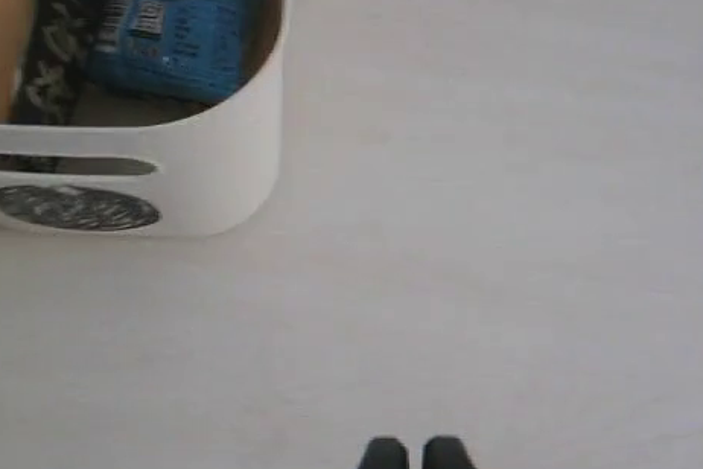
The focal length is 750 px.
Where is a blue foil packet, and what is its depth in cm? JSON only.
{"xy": [181, 15], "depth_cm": 34.4}
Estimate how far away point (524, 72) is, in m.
0.444
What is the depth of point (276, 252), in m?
0.395
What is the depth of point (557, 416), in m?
0.391
